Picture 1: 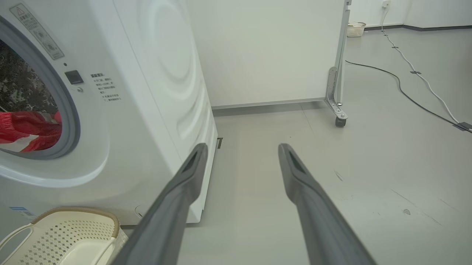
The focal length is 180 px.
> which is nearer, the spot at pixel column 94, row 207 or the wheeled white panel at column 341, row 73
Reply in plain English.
It's the spot at pixel column 94, row 207.
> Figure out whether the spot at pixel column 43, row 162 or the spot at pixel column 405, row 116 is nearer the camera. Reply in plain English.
It looks like the spot at pixel column 43, row 162 is nearer.
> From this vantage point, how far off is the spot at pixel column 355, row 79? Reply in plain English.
The depth is 120.8 cm.
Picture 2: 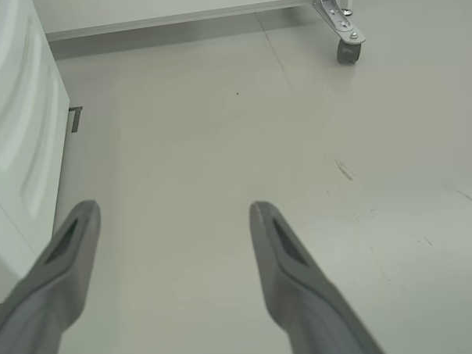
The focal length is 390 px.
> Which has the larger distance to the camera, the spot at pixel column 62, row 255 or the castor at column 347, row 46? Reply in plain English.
The castor at column 347, row 46, it's more distant.
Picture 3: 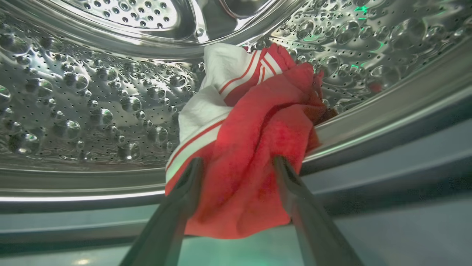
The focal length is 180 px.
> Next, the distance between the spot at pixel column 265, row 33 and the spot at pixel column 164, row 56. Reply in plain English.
Best guess: 16.4 cm.
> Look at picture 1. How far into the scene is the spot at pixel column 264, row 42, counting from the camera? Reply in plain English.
Its depth is about 74.0 cm.
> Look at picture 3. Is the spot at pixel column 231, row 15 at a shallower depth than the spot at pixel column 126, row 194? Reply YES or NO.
NO
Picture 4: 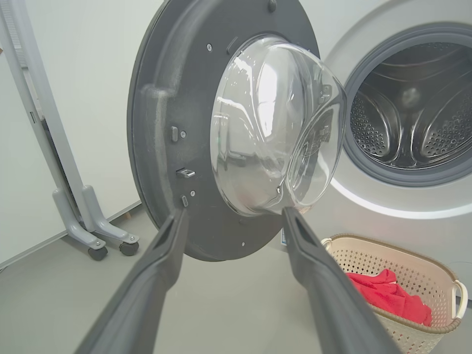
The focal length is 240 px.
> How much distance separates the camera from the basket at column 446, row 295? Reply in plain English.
Roughly 48.6 cm.
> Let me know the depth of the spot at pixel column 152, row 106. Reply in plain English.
Looks like 23.6 cm.
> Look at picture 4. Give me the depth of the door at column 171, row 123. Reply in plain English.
24.8 cm, roughly.
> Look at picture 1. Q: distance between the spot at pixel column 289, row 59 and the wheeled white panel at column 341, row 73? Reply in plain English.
They're about 26.4 cm apart.
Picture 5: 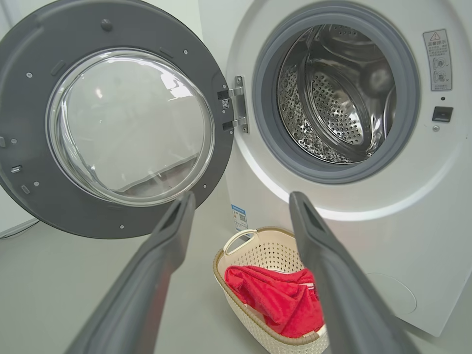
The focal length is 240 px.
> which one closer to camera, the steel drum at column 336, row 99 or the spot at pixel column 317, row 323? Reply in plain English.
The spot at pixel column 317, row 323.
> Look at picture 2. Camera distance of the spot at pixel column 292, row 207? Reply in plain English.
Approximately 58.5 cm.
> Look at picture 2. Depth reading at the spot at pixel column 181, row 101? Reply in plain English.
Roughly 76.2 cm from the viewpoint.
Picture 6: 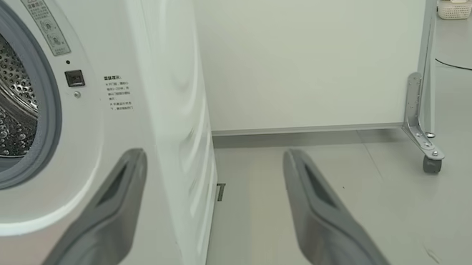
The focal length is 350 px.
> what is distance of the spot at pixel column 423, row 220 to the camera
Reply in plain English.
81.2 cm or so.
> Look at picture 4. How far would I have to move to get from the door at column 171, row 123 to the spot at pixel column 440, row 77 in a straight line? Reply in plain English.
81.7 cm or so.
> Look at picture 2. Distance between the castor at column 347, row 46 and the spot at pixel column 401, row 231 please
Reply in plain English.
My estimate is 41.0 cm.
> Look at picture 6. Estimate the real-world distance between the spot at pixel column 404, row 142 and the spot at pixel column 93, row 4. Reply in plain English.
Roughly 102.4 cm.
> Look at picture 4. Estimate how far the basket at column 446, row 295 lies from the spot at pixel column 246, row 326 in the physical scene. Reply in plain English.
It's about 44.0 cm.
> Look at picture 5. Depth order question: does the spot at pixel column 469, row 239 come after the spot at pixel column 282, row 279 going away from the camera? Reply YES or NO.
NO
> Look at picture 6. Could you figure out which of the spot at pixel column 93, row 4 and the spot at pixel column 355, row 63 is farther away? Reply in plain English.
That's the spot at pixel column 355, row 63.
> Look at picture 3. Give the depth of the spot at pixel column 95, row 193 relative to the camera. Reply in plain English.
Estimated at 11.9 cm.
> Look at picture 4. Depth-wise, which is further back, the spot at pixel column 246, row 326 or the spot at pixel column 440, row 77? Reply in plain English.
The spot at pixel column 440, row 77 is deeper.
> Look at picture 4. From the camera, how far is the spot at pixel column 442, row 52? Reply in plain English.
Its depth is about 65.6 cm.
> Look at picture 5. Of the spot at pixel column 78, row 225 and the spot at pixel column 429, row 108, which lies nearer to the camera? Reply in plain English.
The spot at pixel column 429, row 108, it seems.
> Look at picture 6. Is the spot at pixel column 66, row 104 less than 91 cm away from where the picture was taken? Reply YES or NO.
YES
